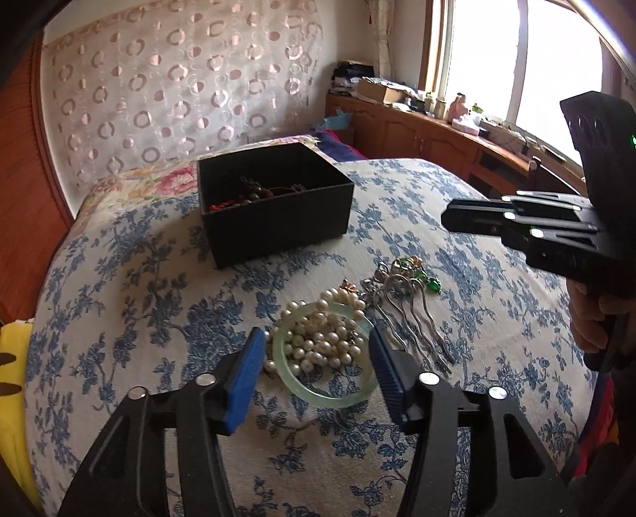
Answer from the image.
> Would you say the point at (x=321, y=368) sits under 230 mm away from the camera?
yes
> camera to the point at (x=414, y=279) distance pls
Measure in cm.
Seen from the camera, the point at (x=414, y=279) lies at a depth of 19.3 cm.
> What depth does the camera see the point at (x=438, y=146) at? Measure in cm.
From the viewpoint of this photo, the point at (x=438, y=146) is 118.6 cm away.
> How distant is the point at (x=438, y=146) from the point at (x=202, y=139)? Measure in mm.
Between the point at (x=202, y=139) and the point at (x=438, y=146), the distance is 1763 mm.
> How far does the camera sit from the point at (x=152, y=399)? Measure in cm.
The z-distance from the camera to the point at (x=152, y=399) is 6.2 cm.
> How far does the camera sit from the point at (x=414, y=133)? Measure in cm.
The point at (x=414, y=133) appears at a camera distance of 129.2 cm.
